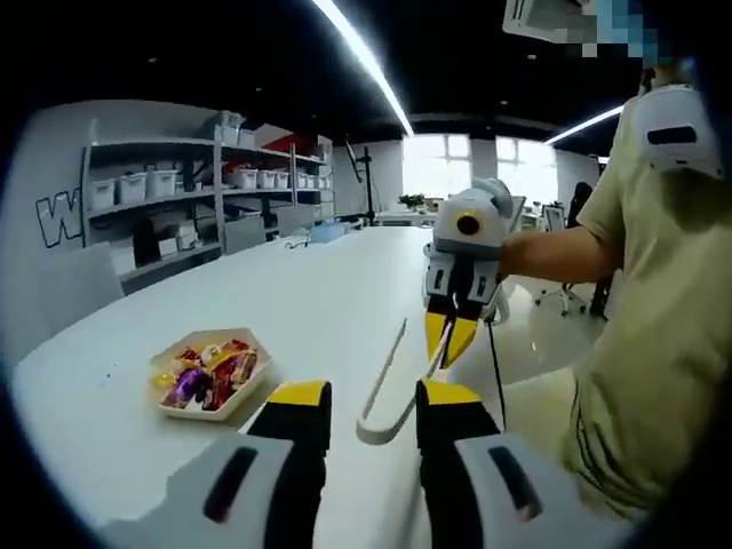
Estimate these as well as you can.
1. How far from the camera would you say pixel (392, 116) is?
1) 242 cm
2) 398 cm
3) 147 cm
2)
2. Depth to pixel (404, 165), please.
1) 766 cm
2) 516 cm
2)
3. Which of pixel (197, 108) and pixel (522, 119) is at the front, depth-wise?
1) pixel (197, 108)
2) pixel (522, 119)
1)
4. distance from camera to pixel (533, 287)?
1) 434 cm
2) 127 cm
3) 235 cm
3)
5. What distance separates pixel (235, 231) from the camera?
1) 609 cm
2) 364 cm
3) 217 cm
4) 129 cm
3)
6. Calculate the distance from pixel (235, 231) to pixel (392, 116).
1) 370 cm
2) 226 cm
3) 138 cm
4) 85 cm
1)
